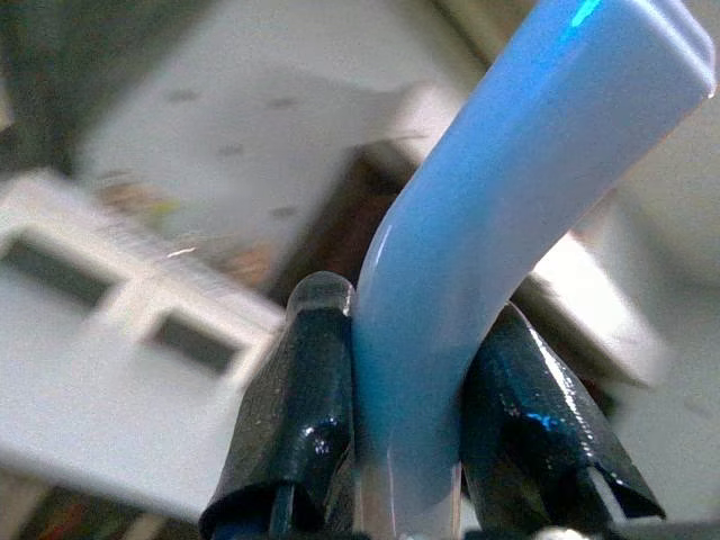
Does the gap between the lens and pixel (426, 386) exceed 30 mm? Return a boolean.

True

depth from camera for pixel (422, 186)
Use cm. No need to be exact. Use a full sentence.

From the lens, pixel (422, 186) is about 7 cm away.

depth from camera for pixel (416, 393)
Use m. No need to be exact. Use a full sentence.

Pixel (416, 393) is at a depth of 0.07 m.

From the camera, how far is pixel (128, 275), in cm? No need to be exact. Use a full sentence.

From the viewpoint of this photo, pixel (128, 275) is 96 cm away.

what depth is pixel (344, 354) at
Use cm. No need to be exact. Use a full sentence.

The camera sees pixel (344, 354) at a depth of 7 cm.

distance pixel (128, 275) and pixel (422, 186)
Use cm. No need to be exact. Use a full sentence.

Measured in 3D, the distance from pixel (128, 275) to pixel (422, 186) is 103 cm.

